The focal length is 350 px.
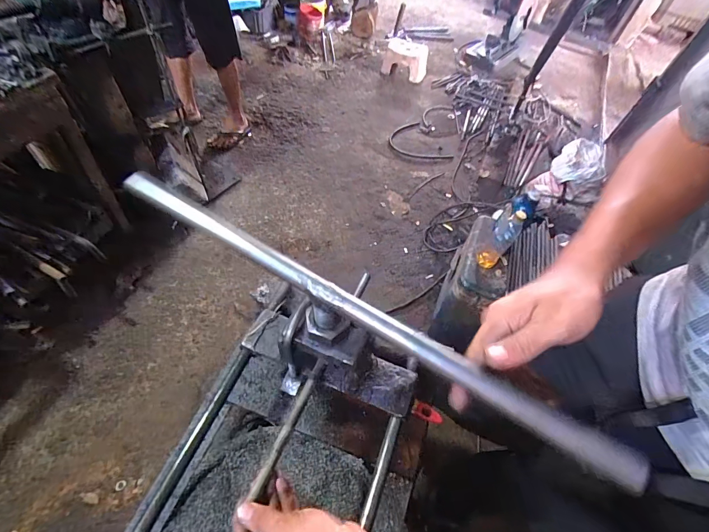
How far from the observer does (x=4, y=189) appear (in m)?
1.114

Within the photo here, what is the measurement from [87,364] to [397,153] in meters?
1.578

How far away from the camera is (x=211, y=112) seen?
1.897 m

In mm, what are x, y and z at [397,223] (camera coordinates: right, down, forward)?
(194, -191, 1578)

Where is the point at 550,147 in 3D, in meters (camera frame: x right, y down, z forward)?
(1.111, -0.674, 1.999)

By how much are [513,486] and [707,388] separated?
839 mm

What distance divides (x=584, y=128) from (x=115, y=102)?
241.8 centimetres

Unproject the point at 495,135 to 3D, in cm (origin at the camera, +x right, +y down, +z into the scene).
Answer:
(77.1, -71.6, 193.3)

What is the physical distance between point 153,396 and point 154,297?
363 mm

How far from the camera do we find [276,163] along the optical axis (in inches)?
68.67

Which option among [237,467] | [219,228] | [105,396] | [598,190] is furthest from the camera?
[598,190]

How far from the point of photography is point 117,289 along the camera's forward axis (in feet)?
3.907

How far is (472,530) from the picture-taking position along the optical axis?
37.24 inches

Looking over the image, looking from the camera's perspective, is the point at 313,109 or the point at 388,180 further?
the point at 313,109

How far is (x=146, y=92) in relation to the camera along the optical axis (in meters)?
1.271

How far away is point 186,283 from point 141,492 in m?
0.656

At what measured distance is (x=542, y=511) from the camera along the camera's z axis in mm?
929

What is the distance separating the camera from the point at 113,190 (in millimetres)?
1248

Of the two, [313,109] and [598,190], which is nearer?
[598,190]

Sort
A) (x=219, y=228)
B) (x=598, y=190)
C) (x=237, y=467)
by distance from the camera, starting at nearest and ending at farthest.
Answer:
(x=219, y=228) < (x=237, y=467) < (x=598, y=190)

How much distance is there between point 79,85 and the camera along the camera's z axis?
101.9 cm

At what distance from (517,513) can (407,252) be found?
3.028 ft

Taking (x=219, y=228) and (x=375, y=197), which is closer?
(x=219, y=228)
